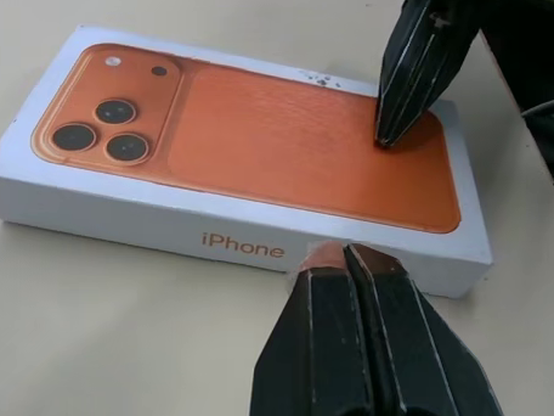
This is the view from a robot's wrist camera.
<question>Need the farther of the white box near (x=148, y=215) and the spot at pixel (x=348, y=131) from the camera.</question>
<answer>the spot at pixel (x=348, y=131)</answer>
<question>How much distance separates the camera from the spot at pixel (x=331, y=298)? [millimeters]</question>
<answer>72 mm</answer>
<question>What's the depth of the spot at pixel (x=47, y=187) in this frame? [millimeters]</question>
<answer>158 mm</answer>
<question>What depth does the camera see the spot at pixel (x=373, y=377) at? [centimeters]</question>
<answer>6.1 cm</answer>
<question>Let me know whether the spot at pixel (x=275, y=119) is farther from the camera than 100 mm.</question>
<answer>yes</answer>
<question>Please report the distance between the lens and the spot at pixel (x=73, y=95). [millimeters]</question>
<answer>185 mm</answer>
